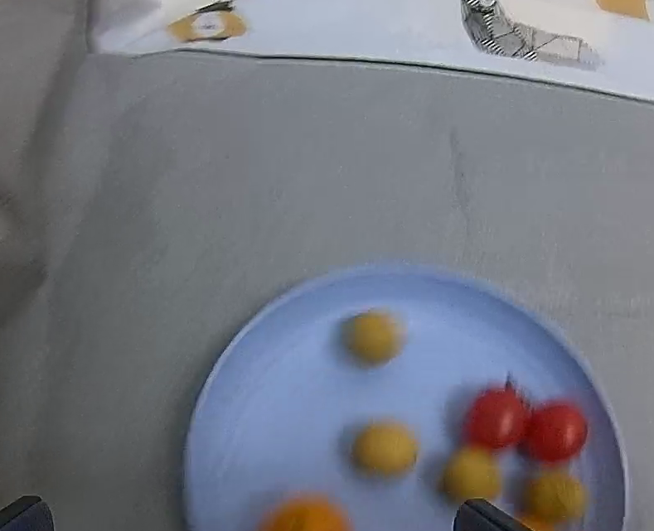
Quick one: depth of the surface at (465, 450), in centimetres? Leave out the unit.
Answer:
26.0
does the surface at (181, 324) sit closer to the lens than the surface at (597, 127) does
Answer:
yep
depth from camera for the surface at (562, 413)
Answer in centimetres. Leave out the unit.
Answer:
25.6
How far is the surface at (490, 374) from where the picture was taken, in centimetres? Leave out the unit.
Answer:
28.3
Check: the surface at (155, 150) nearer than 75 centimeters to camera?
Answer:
yep
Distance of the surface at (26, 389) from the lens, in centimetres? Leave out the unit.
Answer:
26.3
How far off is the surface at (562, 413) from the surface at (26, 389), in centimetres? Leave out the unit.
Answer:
24.8
